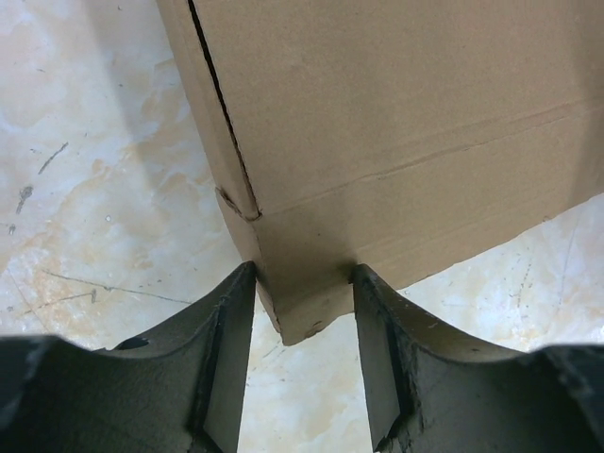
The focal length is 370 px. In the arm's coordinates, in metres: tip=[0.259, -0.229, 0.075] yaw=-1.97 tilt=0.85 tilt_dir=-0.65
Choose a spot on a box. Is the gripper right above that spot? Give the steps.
Box: pixel (394, 136)
Where the gripper would land: (309, 274)
Gap right in the picture ≈ 0.033 m
Gap up in the picture ≈ 0.055 m
Picture right, in the arm's axes = (cos(yaw), sin(yaw)) = (cos(-1.97), sin(-1.97)) = (-0.389, -0.921)
Picture up, in the arm's axes = (-sin(yaw), cos(yaw)) = (0.921, -0.389)
Move = gap right × picture right + gap up × picture up = 0.033 × (-0.389, -0.921) + 0.055 × (0.921, -0.389) = (0.038, -0.052) m
New position = tip + move = (0.259, -0.229) + (0.038, -0.052) = (0.297, -0.281) m
Length of the move = √(0.038² + (-0.052)²) = 0.064 m
Lined up (within 0.02 m)? 0.064 ≥ 0.02, so no
